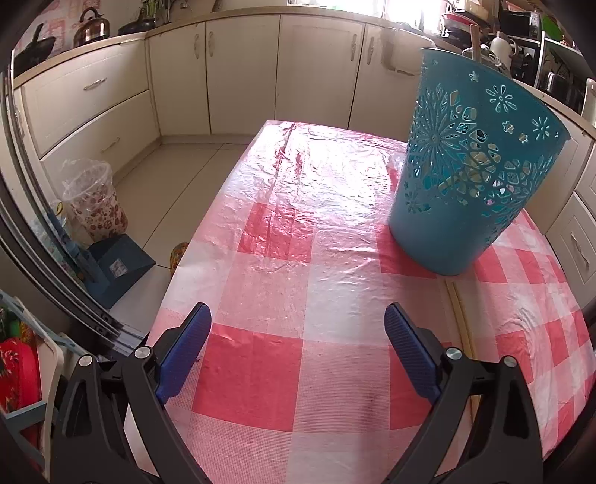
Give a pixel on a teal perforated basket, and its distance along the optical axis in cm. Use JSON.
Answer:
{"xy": [473, 164], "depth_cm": 9.8}

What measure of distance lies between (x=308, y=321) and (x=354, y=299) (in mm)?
36

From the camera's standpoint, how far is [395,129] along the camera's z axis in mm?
972

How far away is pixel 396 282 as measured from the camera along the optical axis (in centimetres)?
16.0

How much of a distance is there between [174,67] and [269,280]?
1309mm

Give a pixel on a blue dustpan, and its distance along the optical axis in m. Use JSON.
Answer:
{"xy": [119, 264], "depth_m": 0.606}

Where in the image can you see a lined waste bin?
(93, 201)

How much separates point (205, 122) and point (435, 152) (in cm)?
128.3

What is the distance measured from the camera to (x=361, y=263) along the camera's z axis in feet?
0.56

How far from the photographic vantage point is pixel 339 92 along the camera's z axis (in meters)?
0.89

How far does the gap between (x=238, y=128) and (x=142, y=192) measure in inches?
23.57

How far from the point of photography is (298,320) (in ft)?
0.44

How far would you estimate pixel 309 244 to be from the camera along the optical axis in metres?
0.18

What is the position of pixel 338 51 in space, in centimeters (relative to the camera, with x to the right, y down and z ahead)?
(18.5, -83.6, 73.6)

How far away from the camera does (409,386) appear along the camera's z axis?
0.11 metres

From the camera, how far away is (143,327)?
50.4 centimetres

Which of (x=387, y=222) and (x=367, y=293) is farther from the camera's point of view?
(x=387, y=222)

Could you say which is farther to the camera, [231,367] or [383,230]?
[383,230]

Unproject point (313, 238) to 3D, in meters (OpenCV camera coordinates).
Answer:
(0.013, -0.003, 0.182)

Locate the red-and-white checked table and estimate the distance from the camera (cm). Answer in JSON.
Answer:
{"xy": [283, 238], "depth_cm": 17.8}

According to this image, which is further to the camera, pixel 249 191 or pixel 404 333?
pixel 249 191
